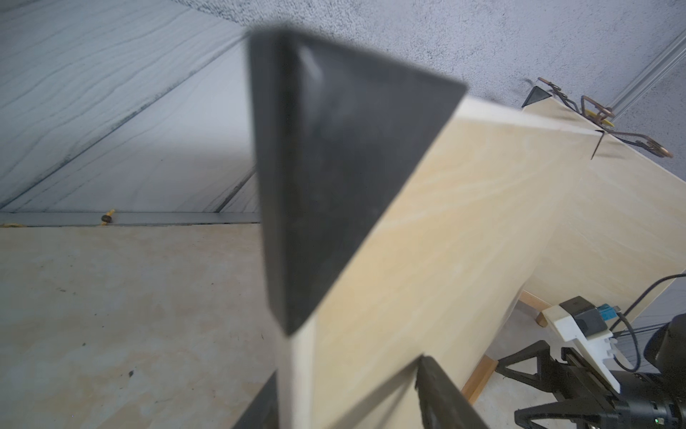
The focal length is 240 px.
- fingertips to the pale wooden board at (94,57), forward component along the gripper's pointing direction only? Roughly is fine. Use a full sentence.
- For the fingertips to be even with the pale wooden board at (94,57), the arm must advance 19 cm.
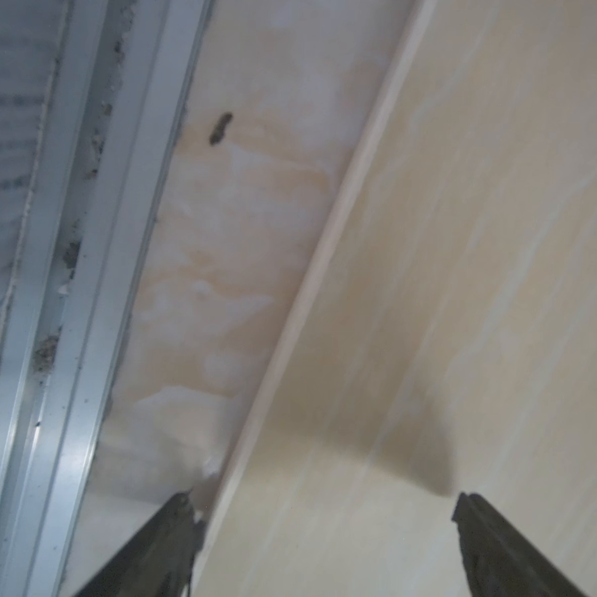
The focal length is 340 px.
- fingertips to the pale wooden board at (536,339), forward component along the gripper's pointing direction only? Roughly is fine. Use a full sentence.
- For the fingertips to be even with the pale wooden board at (536,339), the arm must advance 2 cm.
